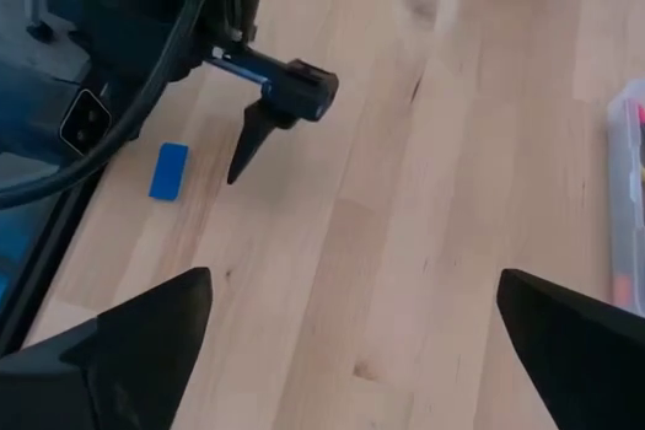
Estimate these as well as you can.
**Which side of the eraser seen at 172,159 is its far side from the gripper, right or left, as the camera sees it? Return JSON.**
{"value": "left"}

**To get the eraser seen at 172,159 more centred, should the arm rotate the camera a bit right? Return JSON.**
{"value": "no"}

